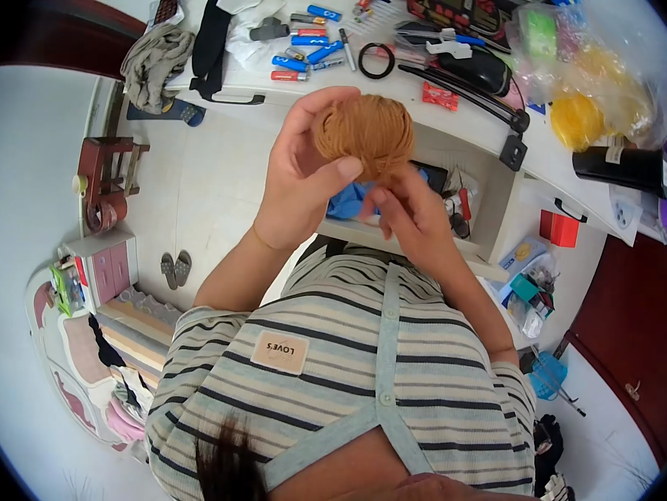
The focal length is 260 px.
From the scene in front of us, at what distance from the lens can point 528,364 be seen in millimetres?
1400

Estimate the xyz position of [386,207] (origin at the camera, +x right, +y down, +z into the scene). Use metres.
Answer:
(0.046, -0.038, 0.221)

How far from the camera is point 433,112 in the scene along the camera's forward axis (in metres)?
0.272

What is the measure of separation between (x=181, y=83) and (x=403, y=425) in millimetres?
494

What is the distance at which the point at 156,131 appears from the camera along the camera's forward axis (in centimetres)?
118.9

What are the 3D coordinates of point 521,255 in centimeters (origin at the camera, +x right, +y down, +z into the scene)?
(112.2, 3.3, 122.6)

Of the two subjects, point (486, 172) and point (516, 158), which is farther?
point (486, 172)

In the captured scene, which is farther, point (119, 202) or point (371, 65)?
point (119, 202)

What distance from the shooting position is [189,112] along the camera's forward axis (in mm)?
1112

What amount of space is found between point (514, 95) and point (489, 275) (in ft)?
0.946

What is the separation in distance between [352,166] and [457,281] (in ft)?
0.563

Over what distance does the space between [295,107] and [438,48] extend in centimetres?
21.2

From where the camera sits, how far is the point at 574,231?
38.90 inches

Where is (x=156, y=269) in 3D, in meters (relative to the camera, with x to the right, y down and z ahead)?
(-1.252, 0.143, 1.487)

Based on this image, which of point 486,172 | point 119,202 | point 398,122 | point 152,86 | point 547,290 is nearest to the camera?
point 398,122

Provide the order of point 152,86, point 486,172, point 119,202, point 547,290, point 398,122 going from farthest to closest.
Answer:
point 119,202
point 547,290
point 486,172
point 152,86
point 398,122

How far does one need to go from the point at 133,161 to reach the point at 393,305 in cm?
166.9

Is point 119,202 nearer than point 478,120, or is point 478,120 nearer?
point 478,120

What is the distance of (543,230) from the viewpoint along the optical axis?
1195mm

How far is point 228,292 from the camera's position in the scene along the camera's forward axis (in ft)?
0.902

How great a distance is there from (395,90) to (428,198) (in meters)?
0.171

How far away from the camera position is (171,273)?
4.836 feet

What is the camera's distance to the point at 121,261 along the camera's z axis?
52.79 inches
